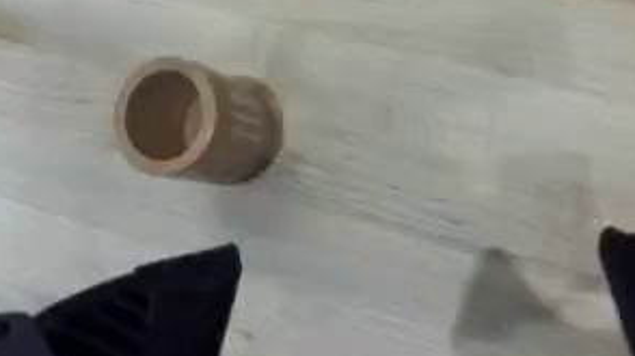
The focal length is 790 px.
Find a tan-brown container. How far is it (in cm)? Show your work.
Pixel: (210, 126)
Edges: (117, 110), (282, 132)
Size in the image = sqrt((282 - 117)^2 + (132 - 110)^2) = 166 px
Real size ≈ 8.3 cm
Depth = focal length * real size / size in the image = 790 * 8.3 / 166 = 39.5 cm
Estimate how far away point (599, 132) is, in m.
0.375
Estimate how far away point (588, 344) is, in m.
0.367
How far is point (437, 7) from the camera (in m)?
0.405
